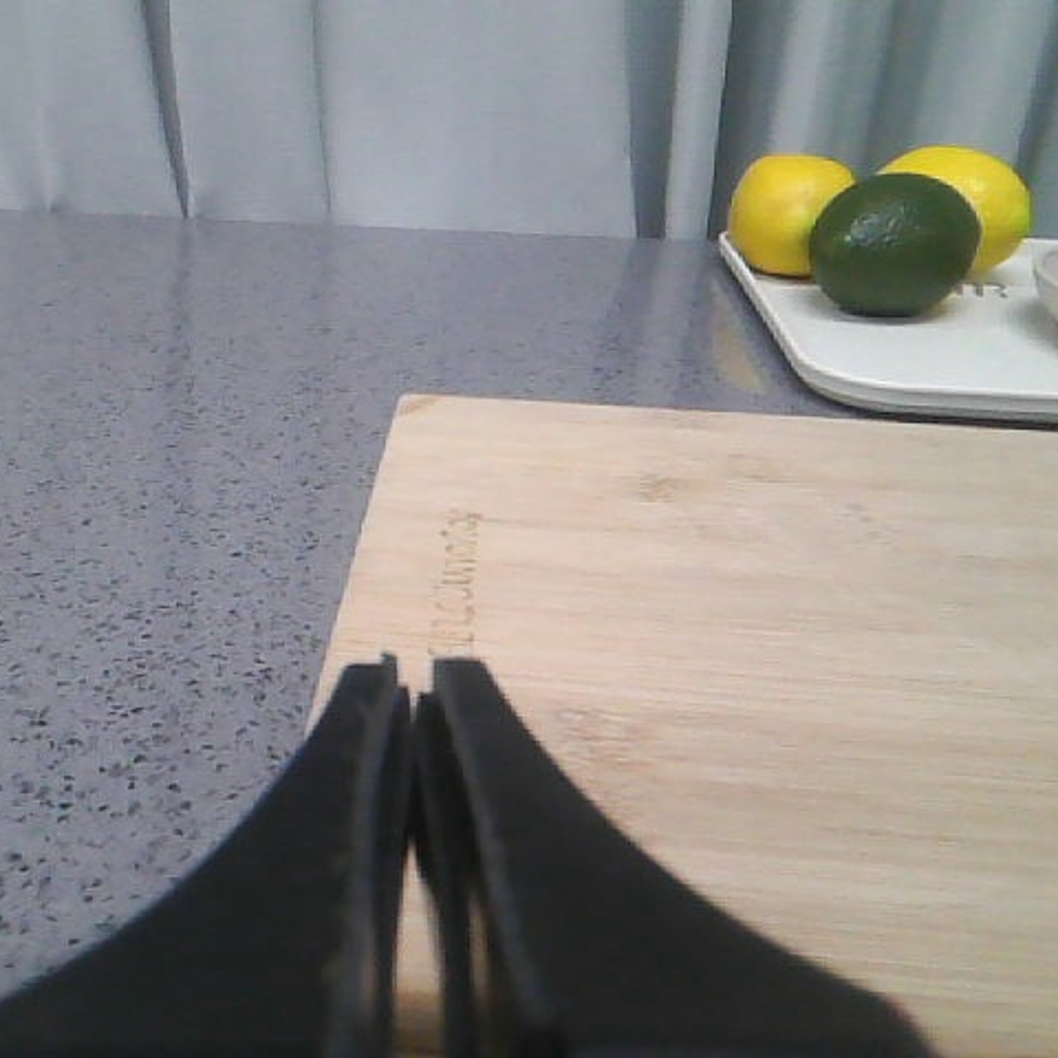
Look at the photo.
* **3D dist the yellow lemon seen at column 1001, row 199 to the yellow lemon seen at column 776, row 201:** 110 mm
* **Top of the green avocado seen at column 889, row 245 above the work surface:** 61 mm
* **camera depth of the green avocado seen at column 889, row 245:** 475 mm
